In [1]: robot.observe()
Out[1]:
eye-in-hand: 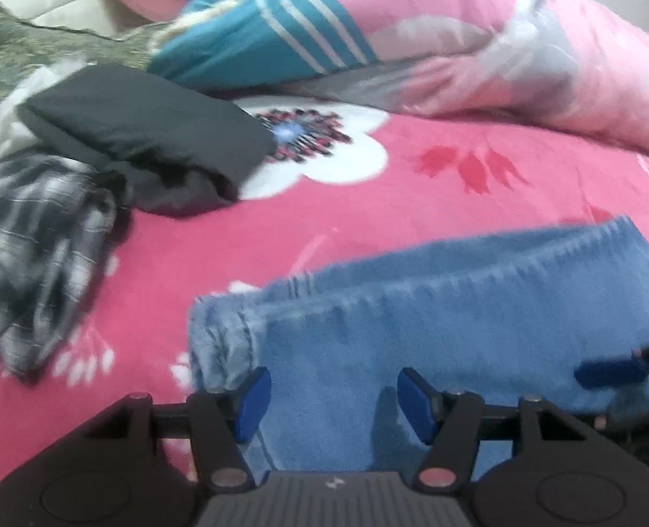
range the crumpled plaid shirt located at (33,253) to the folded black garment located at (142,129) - 0.168 m.
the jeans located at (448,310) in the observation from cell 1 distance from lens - 0.211 m.
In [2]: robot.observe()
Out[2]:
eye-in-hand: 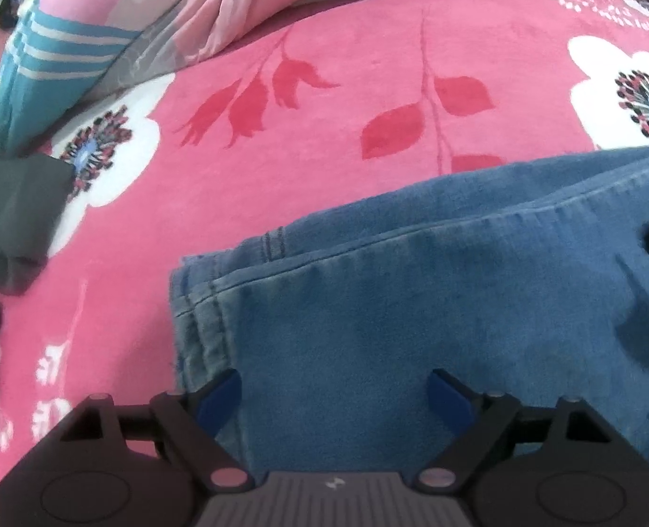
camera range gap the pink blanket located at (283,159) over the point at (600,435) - 0.190 m.
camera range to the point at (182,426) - 0.076 m.
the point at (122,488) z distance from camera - 0.049 m.
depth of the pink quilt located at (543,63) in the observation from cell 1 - 0.348 m.
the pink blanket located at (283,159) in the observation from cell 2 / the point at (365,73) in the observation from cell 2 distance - 0.109 m.
